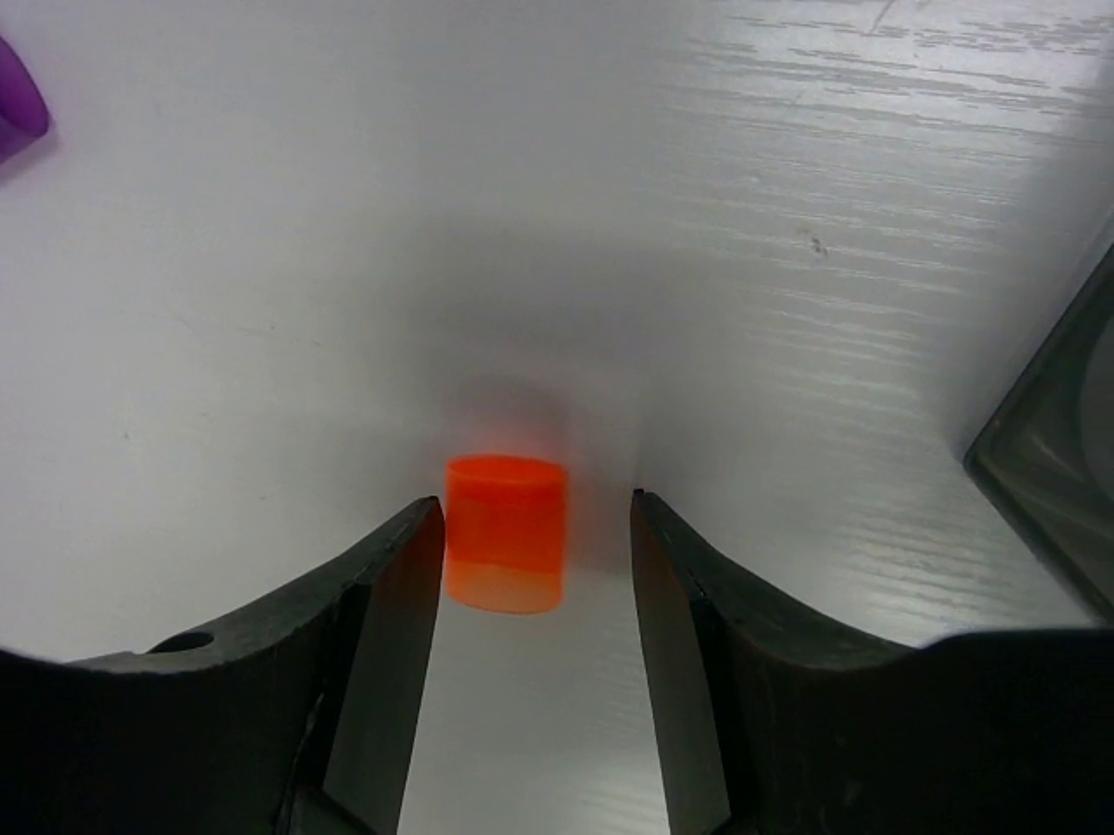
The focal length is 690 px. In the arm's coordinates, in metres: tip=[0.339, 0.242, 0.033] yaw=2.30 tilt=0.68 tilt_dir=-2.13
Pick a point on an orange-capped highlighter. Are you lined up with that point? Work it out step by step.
Orange-capped highlighter: pixel (509, 503)
Spot straight below the gripper: (536, 511)
Gap right in the image ≈ -0.005 m
Gap up in the image ≈ 0.003 m
Image right, in the arm's axes = (cos(yaw), sin(yaw)) = (cos(2.30), sin(2.30)) = (-0.666, 0.746)
Image up, in the arm's axes = (-sin(yaw), cos(yaw)) = (-0.746, -0.666)
Move = gap right × image right + gap up × image up = -0.005 × (-0.666, 0.746) + 0.003 × (-0.746, -0.666) = (0.001, -0.006) m
Goal = tip + move = (0.339, 0.242) + (0.001, -0.006) = (0.340, 0.236) m
Distance to move = √(0.001² + (-0.006)²) = 0.006 m
Lined up (within 0.02 m)? 0.006 < 0.02, so yes
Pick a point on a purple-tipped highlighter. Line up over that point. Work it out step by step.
Purple-tipped highlighter: pixel (32, 113)
Spot straight below the gripper: (536, 511)
Gap right in the image ≈ -0.110 m
Gap up in the image ≈ 0.087 m
Image right, in the arm's axes = (cos(yaw), sin(yaw)) = (cos(2.30), sin(2.30)) = (-0.666, 0.746)
Image up, in the arm's axes = (-sin(yaw), cos(yaw)) = (-0.746, -0.666)
Move = gap right × image right + gap up × image up = -0.110 × (-0.666, 0.746) + 0.087 × (-0.746, -0.666) = (0.008, -0.140) m
Goal = tip + move = (0.339, 0.242) + (0.008, -0.140) = (0.347, 0.102) m
Distance to move = √(0.008² + (-0.140)²) = 0.140 m
Lined up before the move (within 0.02 m)? 0.140 ≥ 0.02, so no
